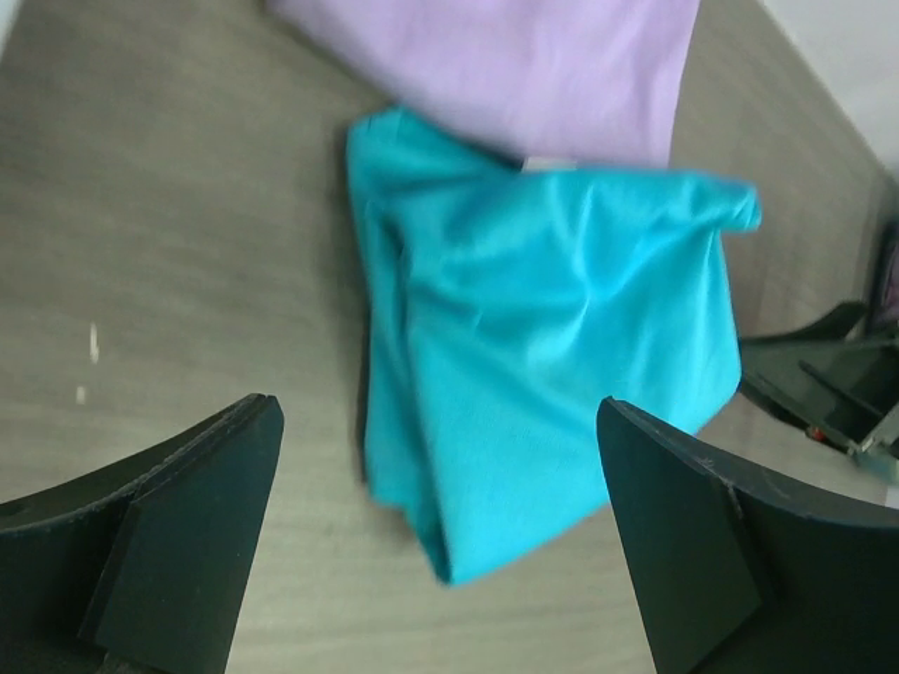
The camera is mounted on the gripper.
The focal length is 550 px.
Robot, how far forward along the approach axis is the cloth at (535, 295) from your fingertips?
8.8 cm
How much do the fingers need to go left or right to get in line with the cloth at (535, 295)?
4.1 cm right
